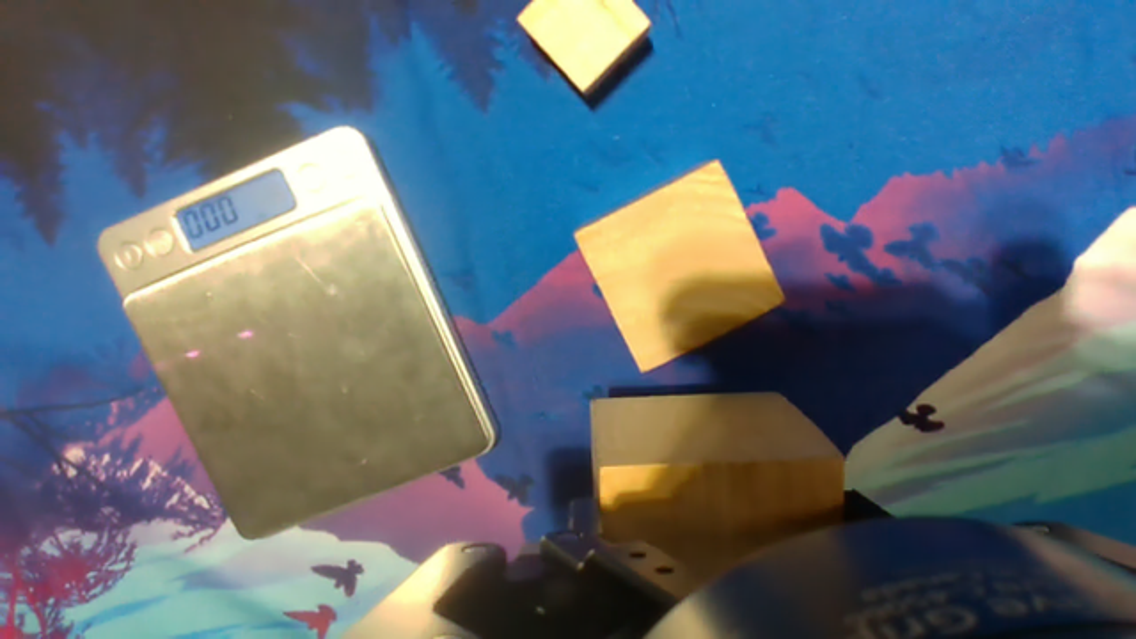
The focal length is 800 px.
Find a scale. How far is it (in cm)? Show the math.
Position in the image: (281, 304)
Opposite edges: (225, 177), (367, 495)
Apparent size = sqrt((367 - 225)**2 + (495 - 177)**2) = 348 px
True size ~ 12.4 cm
Depth = focal length * true size / apparent size = 800 * 12.4 / 348 = 28.5 cm
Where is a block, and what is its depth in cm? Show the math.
Position in the image: (671, 254)
Opposite edges: (608, 302), (751, 231)
Apparent size = sqrt((751 - 608)**2 + (302 - 231)**2) = 160 px
True size ~ 4.7 cm
Depth = focal length * true size / apparent size = 800 * 4.7 / 160 = 23.5 cm
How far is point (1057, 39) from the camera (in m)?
0.27
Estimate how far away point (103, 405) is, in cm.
31.0
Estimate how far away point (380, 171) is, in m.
0.28
